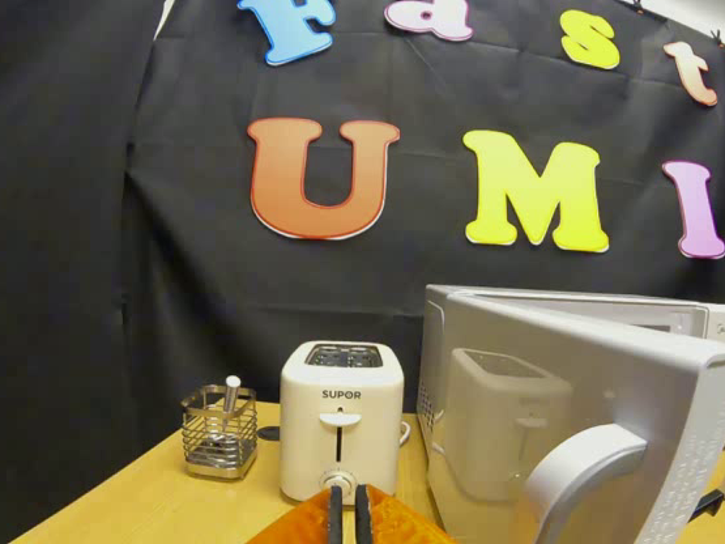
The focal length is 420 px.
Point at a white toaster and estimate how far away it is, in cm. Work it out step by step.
Position in the image: (341, 377)
Opposite edges: (281, 420), (401, 424)
Size in the image = sqrt((401 - 281)^2 + (424 - 420)^2) = 120 px
Actual size: about 11.3 cm
Depth = focal length * actual size / size in the image = 420 * 11.3 / 120 = 39.5 cm
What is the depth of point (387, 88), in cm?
79.6
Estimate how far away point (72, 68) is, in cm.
54.0
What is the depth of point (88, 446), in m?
0.664
